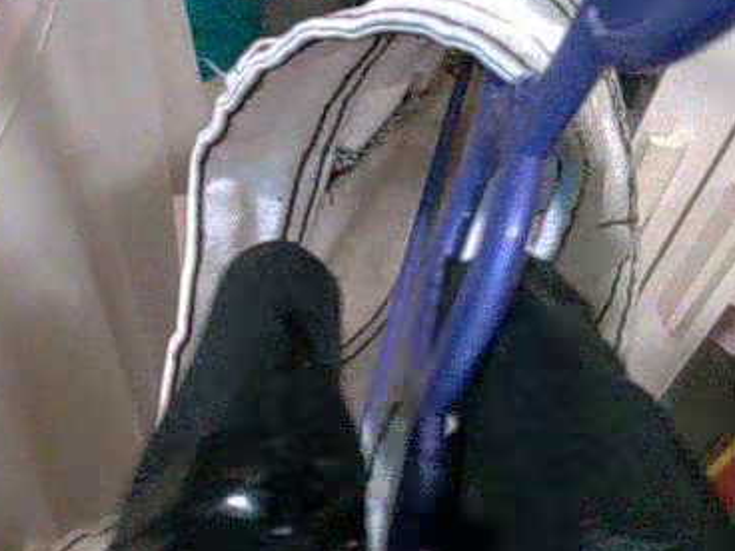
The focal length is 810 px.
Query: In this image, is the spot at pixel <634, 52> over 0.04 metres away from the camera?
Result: yes
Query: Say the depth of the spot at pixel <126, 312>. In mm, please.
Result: Close to 417 millimetres.
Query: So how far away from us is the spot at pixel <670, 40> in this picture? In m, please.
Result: Looks like 0.060 metres.
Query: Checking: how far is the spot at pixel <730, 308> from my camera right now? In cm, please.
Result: Somewhere near 65.9 centimetres.
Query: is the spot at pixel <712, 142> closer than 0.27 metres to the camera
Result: no
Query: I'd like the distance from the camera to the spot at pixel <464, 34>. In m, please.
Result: 0.096 metres or so.
